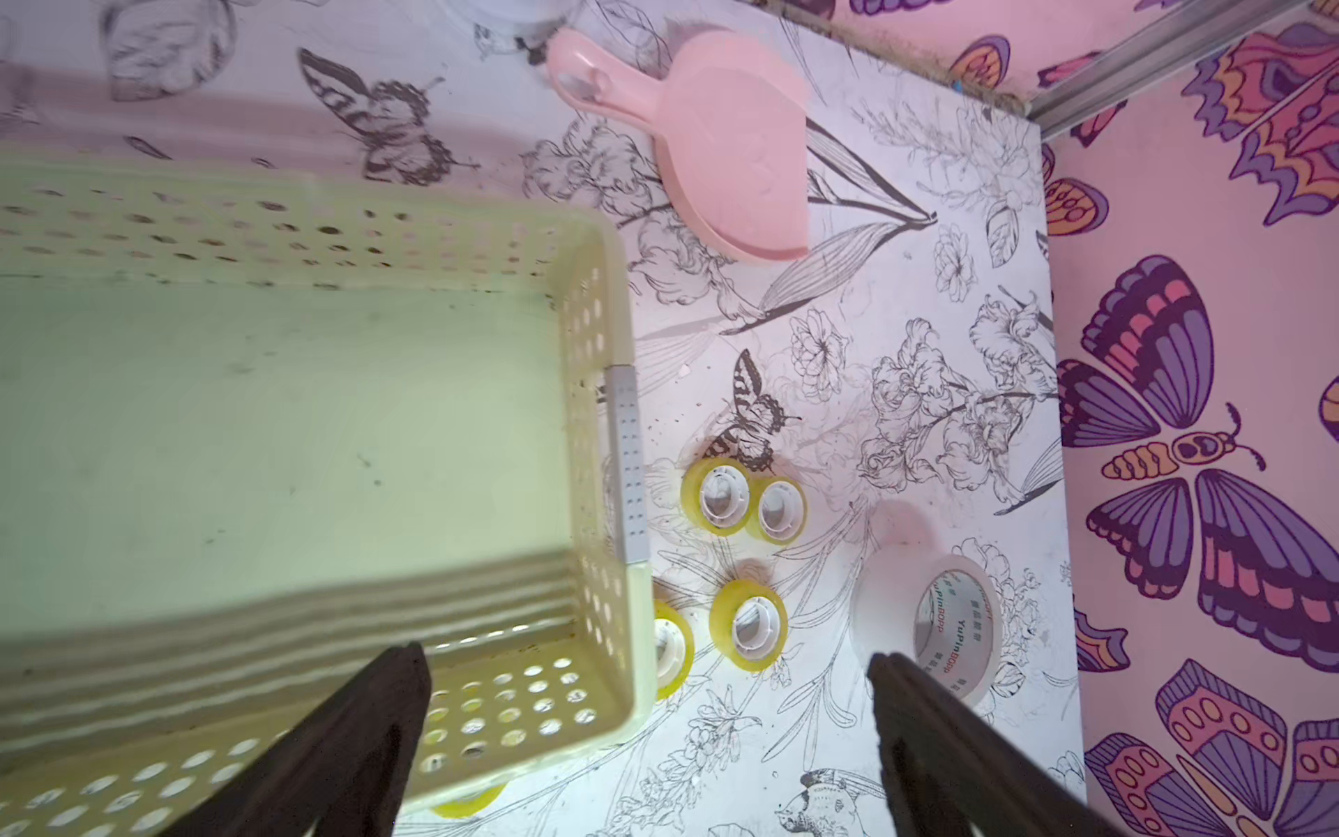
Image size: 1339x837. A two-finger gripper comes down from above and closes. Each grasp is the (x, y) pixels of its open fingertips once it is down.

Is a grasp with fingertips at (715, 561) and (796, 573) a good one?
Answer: No

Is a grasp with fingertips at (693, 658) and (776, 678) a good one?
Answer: No

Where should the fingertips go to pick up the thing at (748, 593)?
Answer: [[724, 679], [768, 569]]

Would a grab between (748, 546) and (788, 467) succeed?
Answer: Yes

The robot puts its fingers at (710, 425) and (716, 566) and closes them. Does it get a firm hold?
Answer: Yes

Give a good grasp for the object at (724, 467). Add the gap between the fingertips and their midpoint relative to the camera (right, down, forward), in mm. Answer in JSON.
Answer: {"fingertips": [[689, 541], [792, 469]], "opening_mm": 90, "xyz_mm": [62, 58, 311]}

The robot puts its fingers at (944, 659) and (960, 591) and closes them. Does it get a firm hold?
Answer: No

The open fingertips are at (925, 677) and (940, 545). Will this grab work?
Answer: Yes

